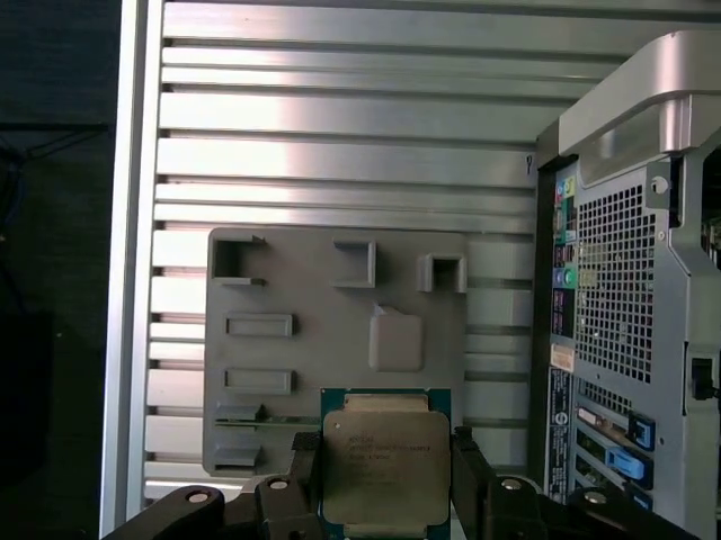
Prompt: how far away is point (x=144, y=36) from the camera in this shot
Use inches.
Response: 15.2in

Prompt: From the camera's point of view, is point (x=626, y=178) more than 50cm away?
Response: no

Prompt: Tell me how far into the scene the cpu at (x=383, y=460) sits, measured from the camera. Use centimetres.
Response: 14.9cm

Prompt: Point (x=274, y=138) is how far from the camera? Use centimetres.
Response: 38.6cm

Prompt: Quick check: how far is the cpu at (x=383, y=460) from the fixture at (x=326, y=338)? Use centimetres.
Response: 22.8cm

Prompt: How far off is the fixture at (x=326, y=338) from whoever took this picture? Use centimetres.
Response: 37.5cm

